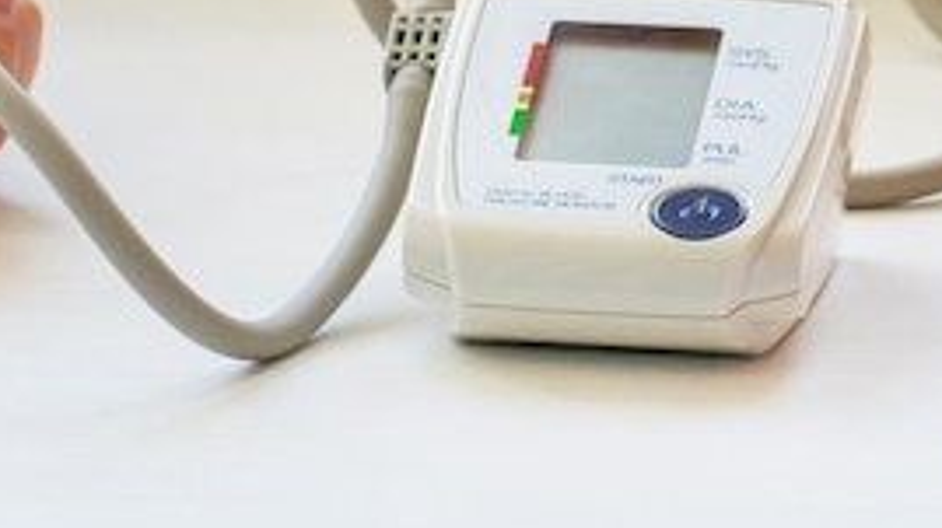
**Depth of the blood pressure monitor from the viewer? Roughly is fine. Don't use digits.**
nine hundred ninety-five millimetres

